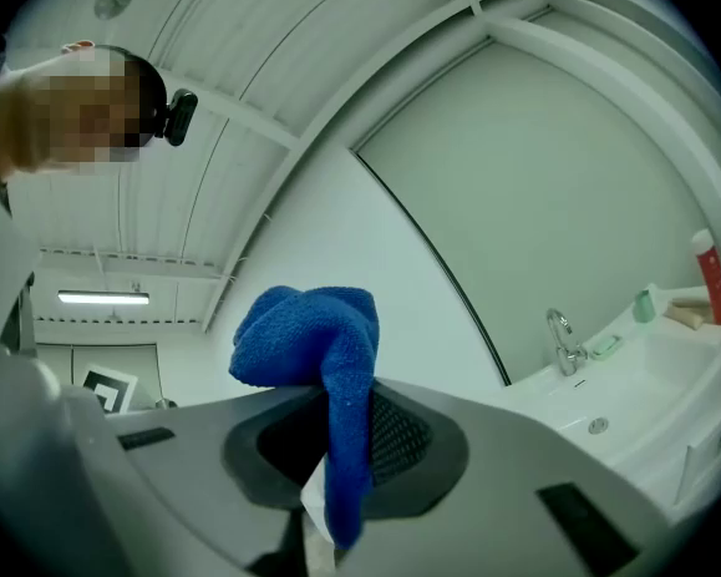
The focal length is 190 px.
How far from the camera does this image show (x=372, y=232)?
3.622 feet

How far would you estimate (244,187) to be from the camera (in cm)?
149.3

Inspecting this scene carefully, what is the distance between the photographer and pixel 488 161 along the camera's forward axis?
80.1 cm

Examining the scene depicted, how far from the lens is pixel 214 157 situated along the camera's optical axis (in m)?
1.126

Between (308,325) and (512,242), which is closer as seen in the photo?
(308,325)

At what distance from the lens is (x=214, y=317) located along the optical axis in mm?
2925

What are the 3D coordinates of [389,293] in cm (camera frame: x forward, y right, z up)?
(101.7, 15.7, -2.7)

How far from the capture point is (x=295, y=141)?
122.3 centimetres

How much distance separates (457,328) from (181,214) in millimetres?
2519

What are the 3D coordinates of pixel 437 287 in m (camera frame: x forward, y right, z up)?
(0.872, 0.372, 0.005)

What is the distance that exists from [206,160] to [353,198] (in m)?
1.355

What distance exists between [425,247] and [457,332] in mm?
446

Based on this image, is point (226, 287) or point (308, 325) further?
point (226, 287)

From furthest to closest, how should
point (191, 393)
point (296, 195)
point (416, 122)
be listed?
point (191, 393) → point (296, 195) → point (416, 122)

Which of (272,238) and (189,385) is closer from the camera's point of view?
(272,238)

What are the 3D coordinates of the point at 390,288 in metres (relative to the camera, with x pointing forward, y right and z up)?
(1.014, 0.163, 0.000)

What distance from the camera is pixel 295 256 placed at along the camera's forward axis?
152.7cm

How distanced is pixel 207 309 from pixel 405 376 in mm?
3556

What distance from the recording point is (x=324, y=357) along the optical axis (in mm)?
88

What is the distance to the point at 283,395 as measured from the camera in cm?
7.6

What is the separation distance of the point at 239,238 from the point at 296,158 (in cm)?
109.3

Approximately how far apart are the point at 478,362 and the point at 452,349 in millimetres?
130

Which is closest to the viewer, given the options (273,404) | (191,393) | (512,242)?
(273,404)
